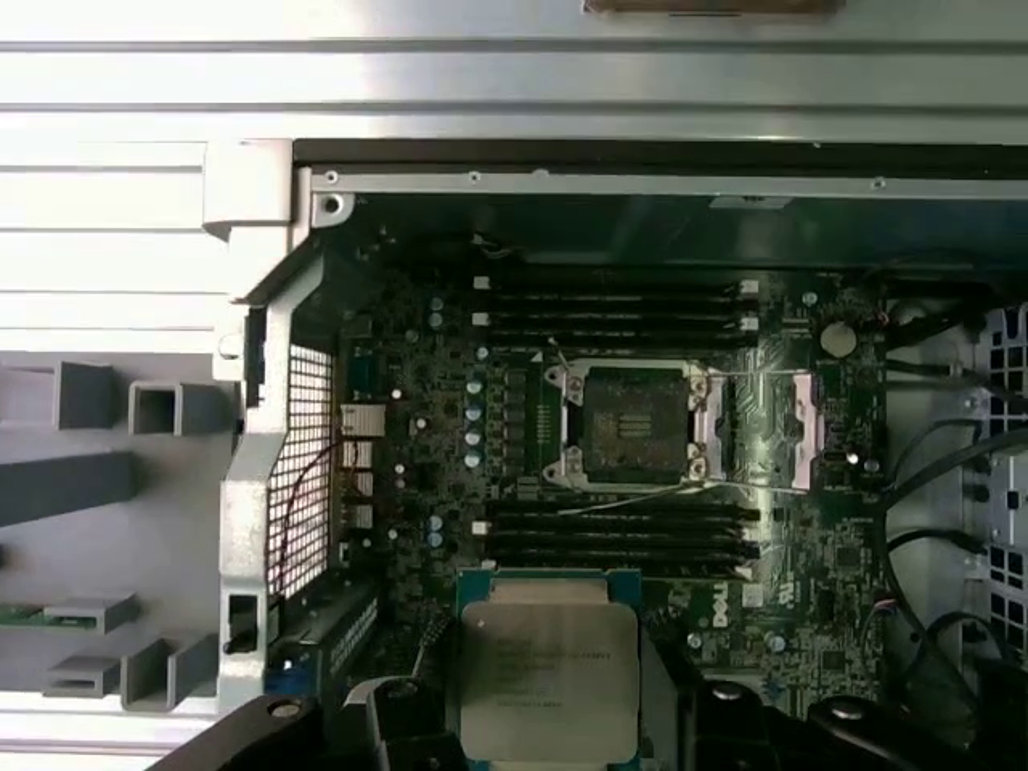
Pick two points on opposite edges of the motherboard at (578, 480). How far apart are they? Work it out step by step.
Physical size ~ 29.9 cm
Endpoints: (342, 468), (874, 497)
Apparent size = sqrt((874 - 342)**2 + (497 - 468)**2) = 533 px
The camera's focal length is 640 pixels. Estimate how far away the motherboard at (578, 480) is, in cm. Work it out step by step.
Distance = focal length * physical size / apparent size = 640 * 29.9 / 533 = 35.9 cm
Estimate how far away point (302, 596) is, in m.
0.294
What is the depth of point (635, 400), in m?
0.362
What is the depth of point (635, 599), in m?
0.160
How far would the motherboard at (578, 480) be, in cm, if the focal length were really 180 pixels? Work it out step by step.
Distance = focal length * physical size / apparent size = 180 * 29.9 / 533 = 10.1 cm
